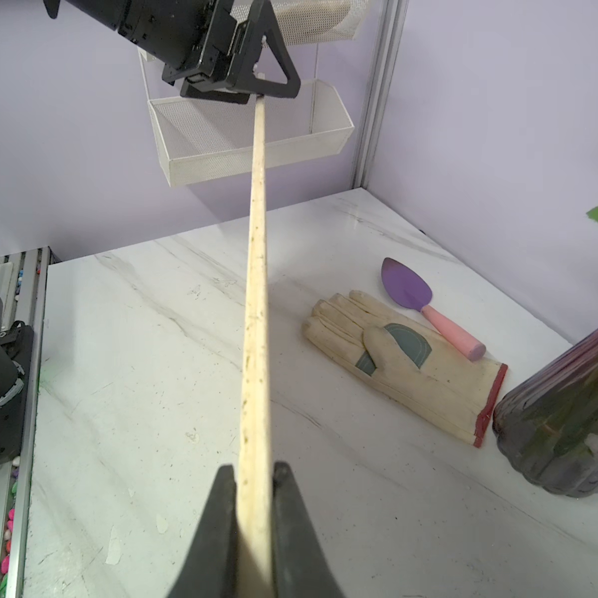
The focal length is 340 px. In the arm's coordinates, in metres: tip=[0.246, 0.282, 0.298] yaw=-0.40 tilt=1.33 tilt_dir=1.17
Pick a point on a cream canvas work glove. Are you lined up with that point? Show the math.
Cream canvas work glove: pixel (396, 356)
Spot straight below the gripper: (252, 483)
Offset right in the image ≈ 0.194 m
Offset up in the image ≈ 0.250 m
Image right, in the arm's axes = (cos(yaw), sin(yaw)) = (cos(-0.40), sin(-0.40)) = (0.921, -0.389)
Image up, in the arm's axes = (-sin(yaw), cos(yaw)) = (0.389, 0.921)
Move = offset right · image right + offset up · image up = 0.194 · (0.921, -0.389) + 0.250 · (0.389, 0.921) = (0.276, 0.155) m
Target = tip + move = (0.246, 0.282) + (0.276, 0.155) = (0.522, 0.437) m
Length of the move = √(0.276² + 0.155²) = 0.317 m
Lined up (within 0.02 m)? 0.317 ≥ 0.02, so no
